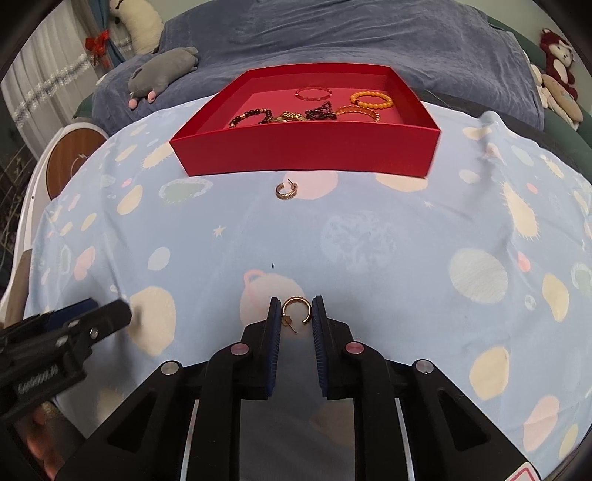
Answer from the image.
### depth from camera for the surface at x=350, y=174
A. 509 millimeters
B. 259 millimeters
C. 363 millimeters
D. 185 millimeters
D

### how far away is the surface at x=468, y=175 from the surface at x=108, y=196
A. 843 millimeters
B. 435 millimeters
B

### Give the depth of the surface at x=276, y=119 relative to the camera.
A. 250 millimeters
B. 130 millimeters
A

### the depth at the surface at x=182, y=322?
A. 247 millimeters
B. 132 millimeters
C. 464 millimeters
B

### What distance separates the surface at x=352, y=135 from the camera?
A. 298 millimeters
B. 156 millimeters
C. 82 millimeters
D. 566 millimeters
B

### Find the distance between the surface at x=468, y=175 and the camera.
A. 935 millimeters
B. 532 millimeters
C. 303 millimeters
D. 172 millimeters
D

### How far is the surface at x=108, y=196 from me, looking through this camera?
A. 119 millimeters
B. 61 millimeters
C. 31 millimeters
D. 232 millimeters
D

